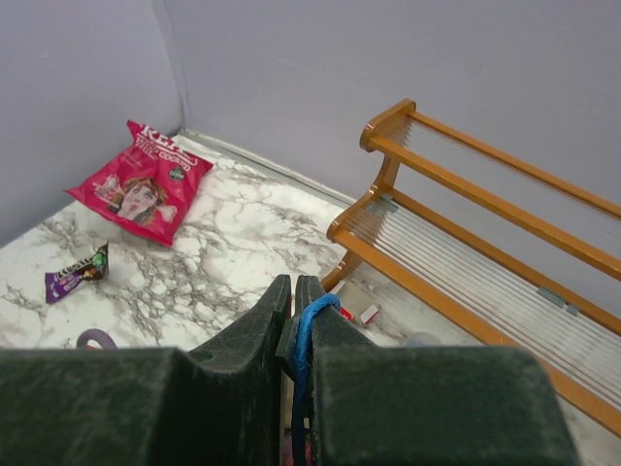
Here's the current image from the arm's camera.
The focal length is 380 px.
Input: Which is nearer to the camera, would you say: the point at <164, 181> or the point at <394, 429>?
(A) the point at <164, 181> (B) the point at <394, 429>
Output: (B)
Input: Which is nearer to the camera, would you say: the point at <367, 332> or the point at <534, 189>?
(A) the point at <534, 189> (B) the point at <367, 332>
Output: (A)
Input: Which is nearer to the camera, would you say: the point at <305, 308> or the point at <364, 158>?
(A) the point at <305, 308> (B) the point at <364, 158>
Output: (A)
Input: Work out how far the point at <450, 212> is from the camera's viewpoint.
(A) 192.1 centimetres (B) 67.9 centimetres (C) 114.2 centimetres
Output: (B)
Input: If you measured straight from the point at <367, 332> to the point at <394, 429> with a ruler, what would you get?
(A) 33.6 centimetres (B) 19.0 centimetres (C) 59.3 centimetres
Output: (C)
Input: distance the point at <305, 308> and the point at <364, 158>
(A) 32.8 centimetres (B) 65.7 centimetres
Output: (B)
